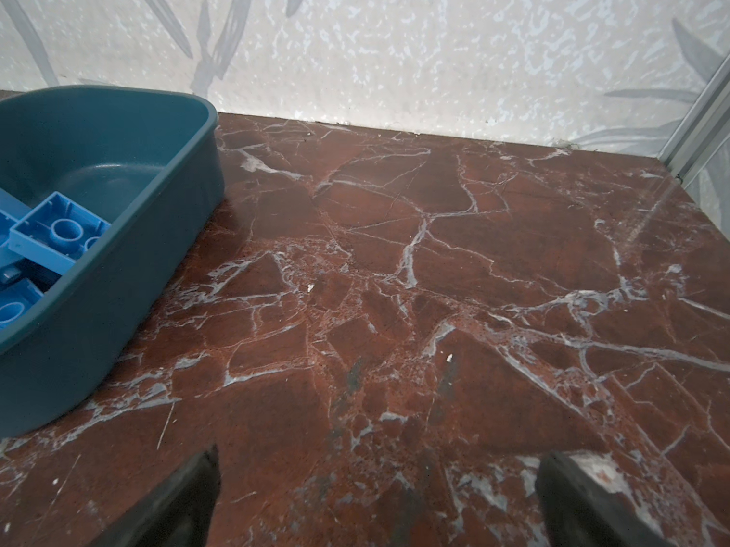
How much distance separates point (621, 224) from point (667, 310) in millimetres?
90

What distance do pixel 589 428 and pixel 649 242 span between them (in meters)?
0.187

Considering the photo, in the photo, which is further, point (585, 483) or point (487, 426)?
point (487, 426)

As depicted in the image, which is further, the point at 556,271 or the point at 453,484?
the point at 556,271

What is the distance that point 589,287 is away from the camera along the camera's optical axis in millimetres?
234

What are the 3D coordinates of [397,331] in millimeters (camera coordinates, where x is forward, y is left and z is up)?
(206, -21, -35)

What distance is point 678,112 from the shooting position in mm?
372

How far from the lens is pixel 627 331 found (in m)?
0.210

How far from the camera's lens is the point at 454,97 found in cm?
39.8

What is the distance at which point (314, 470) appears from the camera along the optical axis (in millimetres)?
154

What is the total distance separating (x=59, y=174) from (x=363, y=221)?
0.258 meters

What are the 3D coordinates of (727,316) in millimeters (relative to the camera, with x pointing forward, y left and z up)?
(220, -254, -28)

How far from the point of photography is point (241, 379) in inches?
7.17

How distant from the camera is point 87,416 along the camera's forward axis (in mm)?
167

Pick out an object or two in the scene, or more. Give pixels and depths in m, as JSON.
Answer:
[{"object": "teal tub", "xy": [148, 229], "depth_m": 0.182}]

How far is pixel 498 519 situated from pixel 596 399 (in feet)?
0.290

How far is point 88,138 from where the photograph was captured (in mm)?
287

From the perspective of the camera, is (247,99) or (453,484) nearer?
(453,484)
